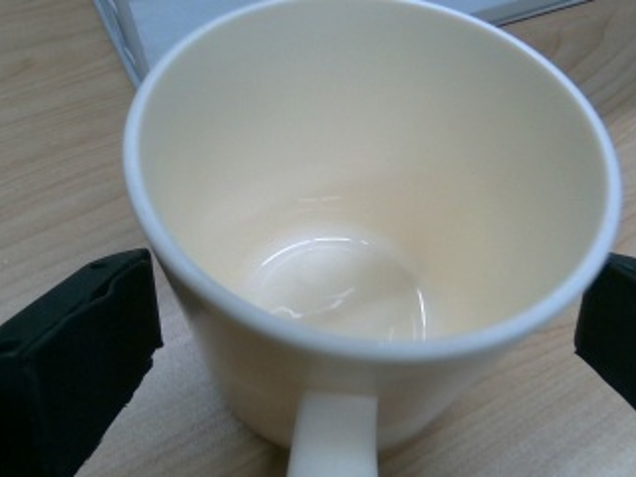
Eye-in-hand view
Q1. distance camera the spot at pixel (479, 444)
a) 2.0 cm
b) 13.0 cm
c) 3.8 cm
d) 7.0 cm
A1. b

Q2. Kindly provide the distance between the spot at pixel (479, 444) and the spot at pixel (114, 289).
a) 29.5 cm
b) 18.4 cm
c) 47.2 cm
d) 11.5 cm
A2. d

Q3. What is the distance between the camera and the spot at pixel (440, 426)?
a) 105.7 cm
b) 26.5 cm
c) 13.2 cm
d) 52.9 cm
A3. c

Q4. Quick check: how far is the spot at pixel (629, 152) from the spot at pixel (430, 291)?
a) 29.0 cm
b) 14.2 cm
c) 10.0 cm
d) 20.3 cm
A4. b

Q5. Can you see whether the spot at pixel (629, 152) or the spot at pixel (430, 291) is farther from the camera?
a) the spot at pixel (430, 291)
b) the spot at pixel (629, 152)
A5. b

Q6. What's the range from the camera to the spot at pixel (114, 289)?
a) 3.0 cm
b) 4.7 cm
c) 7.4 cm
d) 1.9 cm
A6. c

